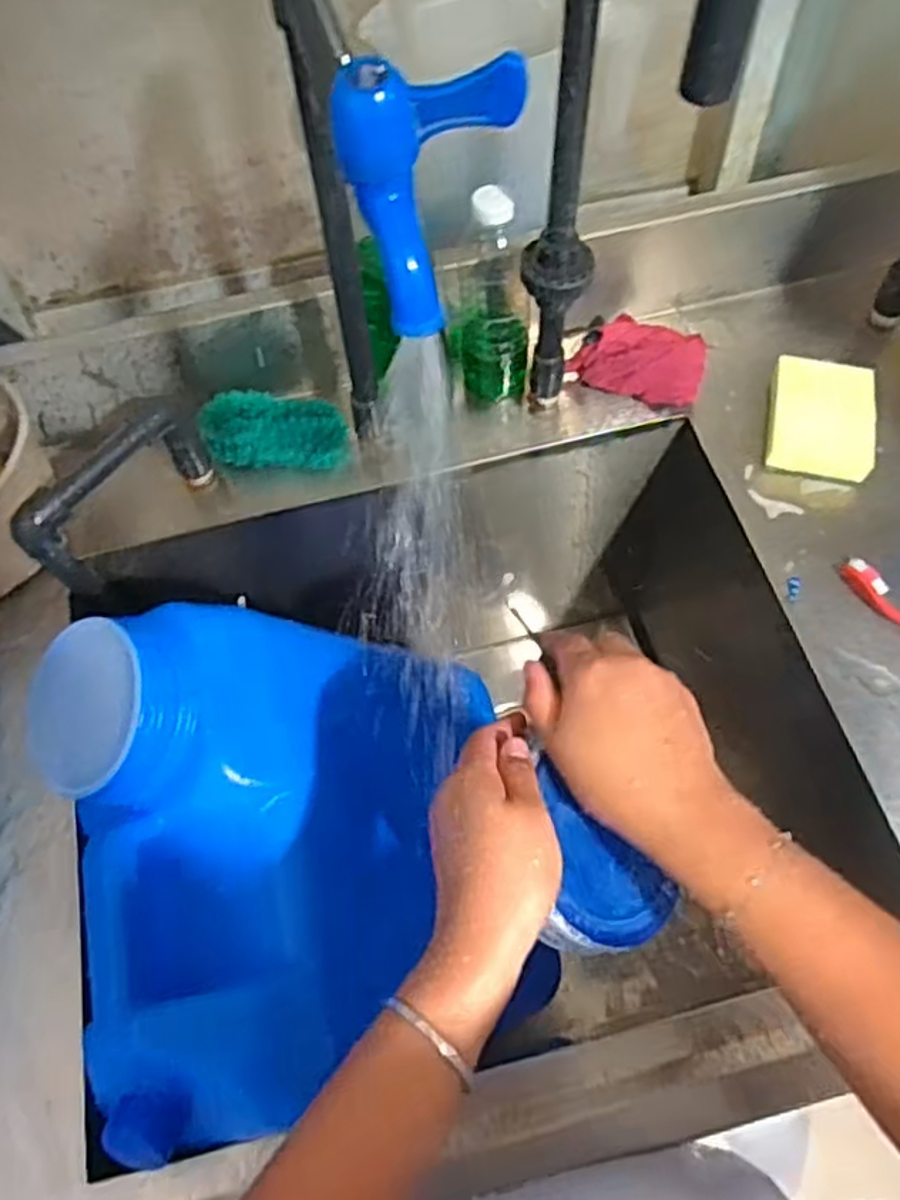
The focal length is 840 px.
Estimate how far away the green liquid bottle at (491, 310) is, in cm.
66.5
